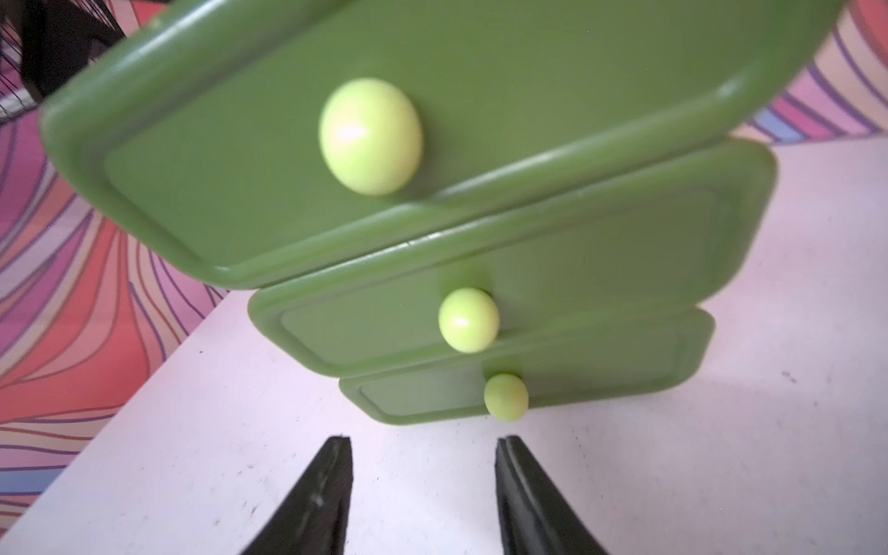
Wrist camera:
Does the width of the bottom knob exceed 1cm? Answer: yes
